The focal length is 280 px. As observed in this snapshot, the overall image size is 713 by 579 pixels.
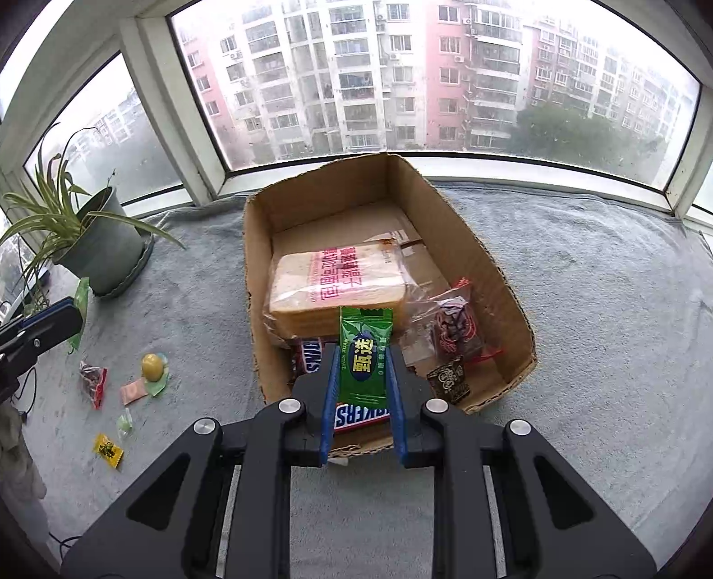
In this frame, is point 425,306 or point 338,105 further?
point 338,105

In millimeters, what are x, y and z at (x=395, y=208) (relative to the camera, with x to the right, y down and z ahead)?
(45, -92, 307)

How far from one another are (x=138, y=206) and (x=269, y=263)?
0.396 metres

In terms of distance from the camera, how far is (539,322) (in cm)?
21.4

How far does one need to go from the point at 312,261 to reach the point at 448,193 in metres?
0.203

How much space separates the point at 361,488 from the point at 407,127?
0.390 m

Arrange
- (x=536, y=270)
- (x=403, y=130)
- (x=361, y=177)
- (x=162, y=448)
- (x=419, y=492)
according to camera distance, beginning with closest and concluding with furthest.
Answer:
1. (x=419, y=492)
2. (x=162, y=448)
3. (x=536, y=270)
4. (x=361, y=177)
5. (x=403, y=130)

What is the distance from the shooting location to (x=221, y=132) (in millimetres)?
321

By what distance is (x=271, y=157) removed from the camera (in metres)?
0.360

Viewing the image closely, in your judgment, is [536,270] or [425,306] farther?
[536,270]

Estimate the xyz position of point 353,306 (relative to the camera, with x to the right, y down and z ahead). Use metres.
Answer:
(-0.002, 0.011, 0.191)

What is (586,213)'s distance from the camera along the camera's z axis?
0.278m

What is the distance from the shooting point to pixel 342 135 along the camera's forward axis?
0.332 meters

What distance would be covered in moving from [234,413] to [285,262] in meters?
0.140

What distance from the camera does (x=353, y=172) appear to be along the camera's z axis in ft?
0.944

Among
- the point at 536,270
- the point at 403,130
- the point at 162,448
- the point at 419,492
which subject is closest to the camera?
the point at 419,492

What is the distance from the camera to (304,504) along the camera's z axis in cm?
15.9

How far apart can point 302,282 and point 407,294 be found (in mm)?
76

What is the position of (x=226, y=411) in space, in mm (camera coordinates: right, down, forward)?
(-113, 106, 207)

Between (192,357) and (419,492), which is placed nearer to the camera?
(419,492)

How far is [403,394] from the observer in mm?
90

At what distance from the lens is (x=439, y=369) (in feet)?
0.553
